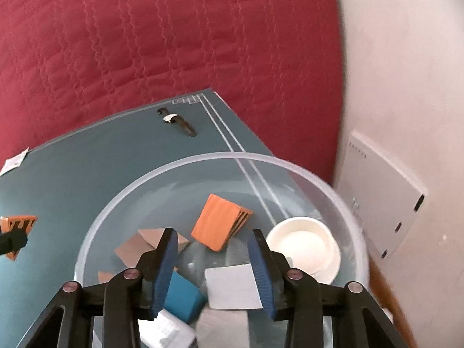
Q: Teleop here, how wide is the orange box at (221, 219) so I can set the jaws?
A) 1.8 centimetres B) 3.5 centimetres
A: B)
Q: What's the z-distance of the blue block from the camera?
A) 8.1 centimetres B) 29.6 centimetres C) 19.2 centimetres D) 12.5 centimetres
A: D)
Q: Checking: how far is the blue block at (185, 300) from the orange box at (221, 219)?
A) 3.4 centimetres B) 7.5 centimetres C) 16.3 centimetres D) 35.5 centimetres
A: B)
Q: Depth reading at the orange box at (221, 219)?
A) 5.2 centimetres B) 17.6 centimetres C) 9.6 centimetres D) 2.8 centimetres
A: B)
